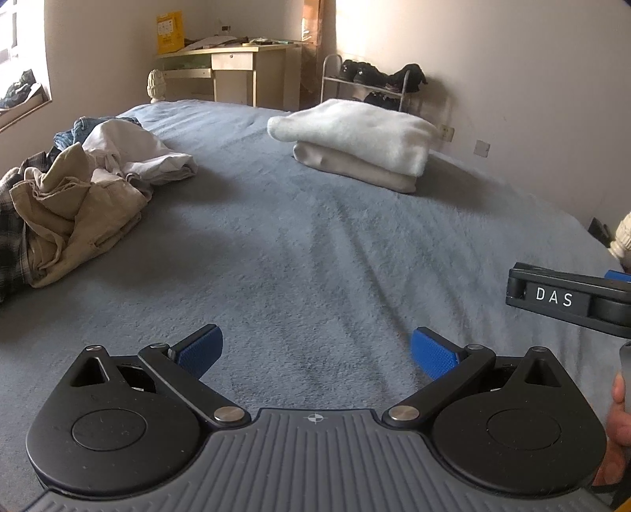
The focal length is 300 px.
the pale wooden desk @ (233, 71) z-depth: 1.38m
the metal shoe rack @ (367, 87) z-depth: 1.38m
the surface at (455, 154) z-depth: 1.53m
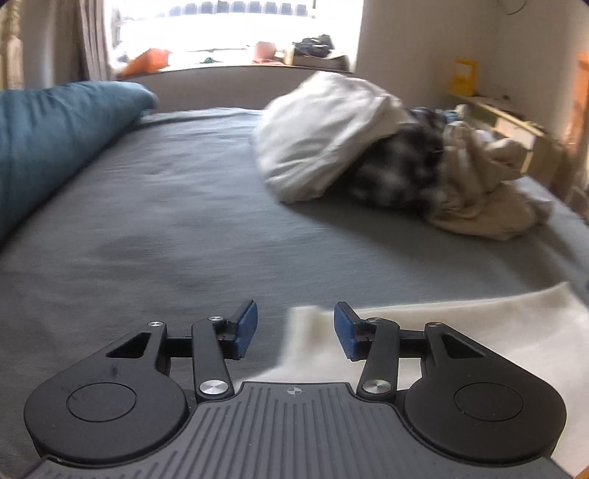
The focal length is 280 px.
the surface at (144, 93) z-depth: 0.64m
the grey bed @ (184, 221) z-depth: 0.34m
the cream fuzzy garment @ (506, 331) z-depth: 0.21m
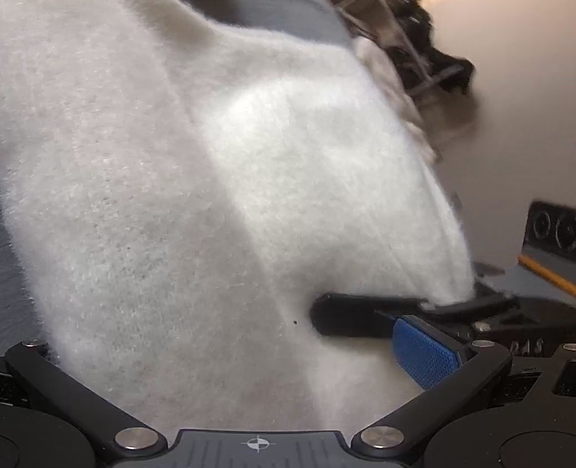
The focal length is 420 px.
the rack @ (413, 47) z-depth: 1.45m
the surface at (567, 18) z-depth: 1.22m
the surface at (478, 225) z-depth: 1.70m
